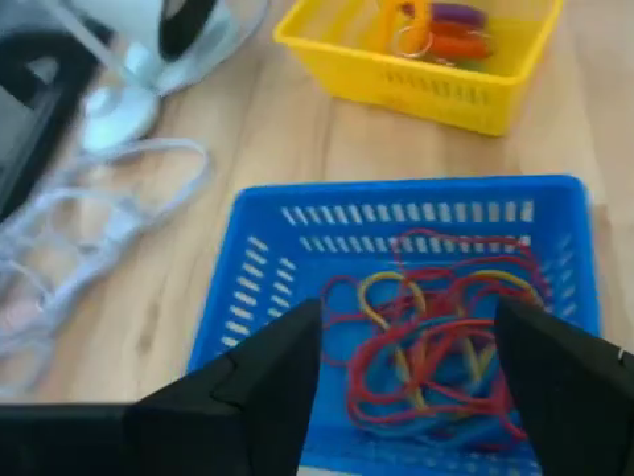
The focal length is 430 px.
[request] In the direction the gripper is pointing, how far off is the blue slotted plastic bin seen at (x=399, y=311)?
[reply] around 9.1 cm
